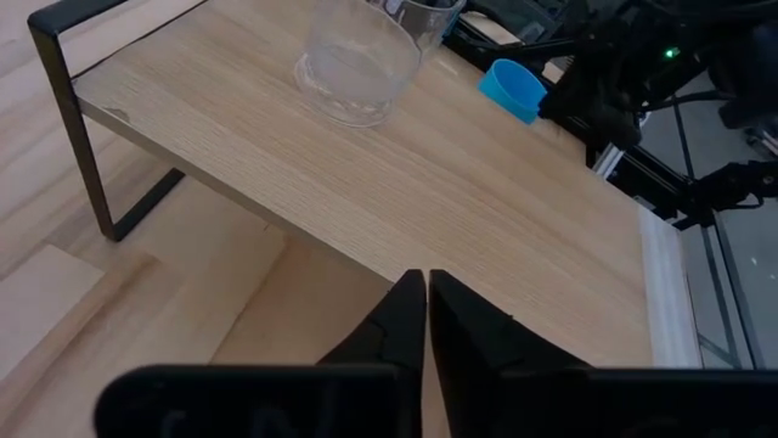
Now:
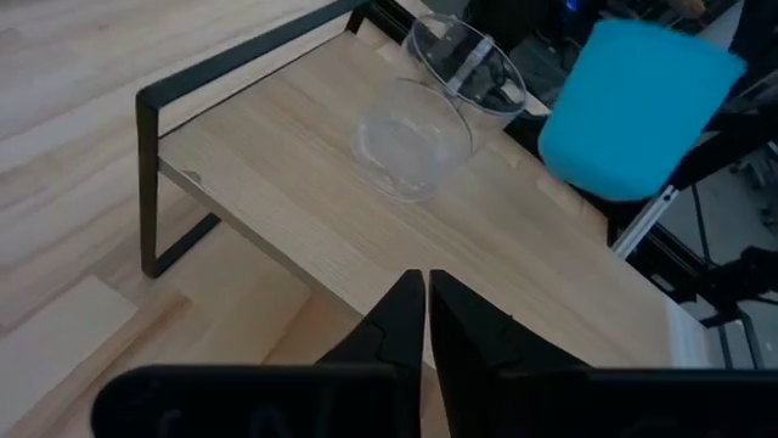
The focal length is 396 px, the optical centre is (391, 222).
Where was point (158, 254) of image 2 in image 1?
[117, 217]
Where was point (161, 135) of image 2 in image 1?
[74, 74]
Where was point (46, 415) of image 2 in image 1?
[22, 383]
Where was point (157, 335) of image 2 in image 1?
[128, 296]
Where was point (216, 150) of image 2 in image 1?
[143, 87]
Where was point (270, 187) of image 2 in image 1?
[208, 122]
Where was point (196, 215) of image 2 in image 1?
[155, 175]
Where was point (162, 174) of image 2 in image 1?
[87, 118]
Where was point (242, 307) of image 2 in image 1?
[214, 261]
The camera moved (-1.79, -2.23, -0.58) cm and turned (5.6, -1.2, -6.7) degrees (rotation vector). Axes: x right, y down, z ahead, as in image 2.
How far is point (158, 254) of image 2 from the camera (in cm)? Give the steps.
In image 1: (117, 217)
Lens distortion: small
Corrected for the turn = (117, 217) rotated by (-5.6, 1.2, 6.7) degrees = (129, 224)
Parallax in y = 224 - 254 = -30 px
Pixels from centre = 224 - 222 = 2 px
Depth = (focal length * move down - pixels from centre * move ahead) / parallax = (396 * (-2.23) - 2 * (-0.58)) / (-30) = (-883.08 - (-1.16)) / (-30) = -881.92 / (-30) = 29.4 cm
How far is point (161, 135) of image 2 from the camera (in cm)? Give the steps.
In image 1: (74, 74)
Lens distortion: small
Corrected for the turn = (74, 74) rotated by (-5.6, 1.2, 6.7) degrees = (114, 85)
Parallax in y = 85 - 135 = -50 px
Pixels from centre = 85 - 222 = -137 px
Depth = (focal length * move down - pixels from centre * move ahead) / parallax = (396 * (-2.23) - (-137) * (-0.58)) / (-50) = (-883.08 - 79.46) / (-50) = -962.54 / (-50) = 19.3 cm
